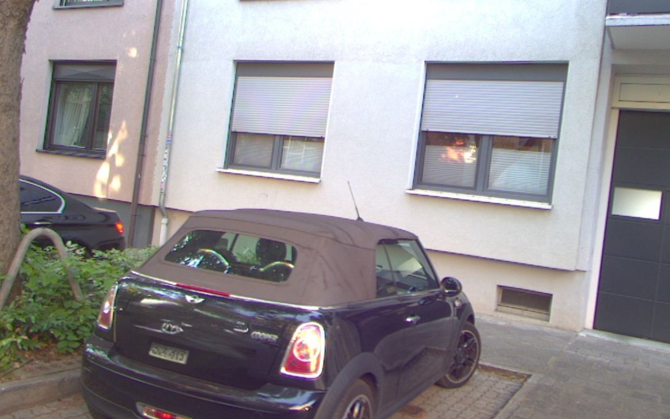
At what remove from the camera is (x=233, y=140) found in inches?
436

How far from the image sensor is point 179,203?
37.5 ft

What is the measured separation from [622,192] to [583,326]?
6.25 ft

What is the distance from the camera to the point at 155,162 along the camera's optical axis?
463 inches

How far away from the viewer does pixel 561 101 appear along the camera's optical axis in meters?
8.13

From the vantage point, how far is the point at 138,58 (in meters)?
12.1

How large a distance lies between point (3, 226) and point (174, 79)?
7.59 metres

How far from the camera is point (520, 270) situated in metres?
8.34

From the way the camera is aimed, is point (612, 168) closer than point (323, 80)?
Yes

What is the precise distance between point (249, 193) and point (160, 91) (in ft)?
9.51

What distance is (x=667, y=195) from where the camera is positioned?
794 centimetres

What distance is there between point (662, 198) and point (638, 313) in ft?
5.11

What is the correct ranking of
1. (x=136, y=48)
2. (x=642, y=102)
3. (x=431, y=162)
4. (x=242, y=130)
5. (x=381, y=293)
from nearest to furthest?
(x=381, y=293) → (x=642, y=102) → (x=431, y=162) → (x=242, y=130) → (x=136, y=48)

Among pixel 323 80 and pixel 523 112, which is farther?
pixel 323 80

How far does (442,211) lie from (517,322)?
1.87 m

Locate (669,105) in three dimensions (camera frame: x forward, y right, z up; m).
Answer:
(7.88, 4.51, 1.36)

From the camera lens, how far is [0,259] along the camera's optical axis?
4487 mm

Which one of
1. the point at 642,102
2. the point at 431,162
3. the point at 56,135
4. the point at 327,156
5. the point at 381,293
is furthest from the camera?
the point at 56,135

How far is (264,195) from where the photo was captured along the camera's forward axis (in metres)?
10.5

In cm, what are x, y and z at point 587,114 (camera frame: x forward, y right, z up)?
(786, 337, 122)

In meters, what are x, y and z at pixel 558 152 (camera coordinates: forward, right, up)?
(8.08, 3.06, 0.75)

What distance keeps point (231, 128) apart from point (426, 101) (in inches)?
147

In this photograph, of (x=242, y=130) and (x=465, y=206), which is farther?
(x=242, y=130)
